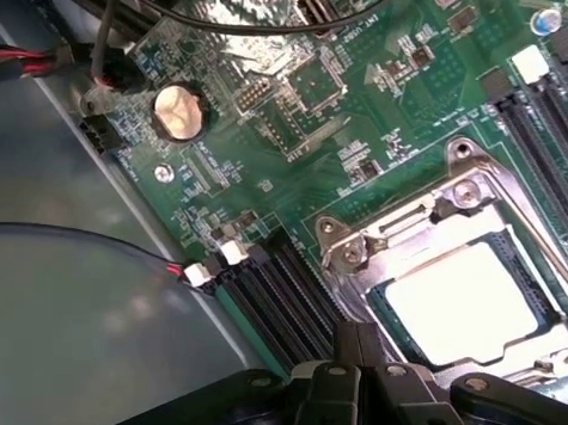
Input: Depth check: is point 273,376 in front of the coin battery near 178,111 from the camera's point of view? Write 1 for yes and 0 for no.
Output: 1
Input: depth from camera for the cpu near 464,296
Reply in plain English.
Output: Roughly 0.162 meters.
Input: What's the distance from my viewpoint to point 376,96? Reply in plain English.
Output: 0.157 meters, roughly.
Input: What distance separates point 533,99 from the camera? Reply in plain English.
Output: About 0.135 meters.
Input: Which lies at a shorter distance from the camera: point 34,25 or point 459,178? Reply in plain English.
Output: The nearer one is point 459,178.
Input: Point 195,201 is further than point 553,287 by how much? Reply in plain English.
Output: My estimate is 0.043 meters.
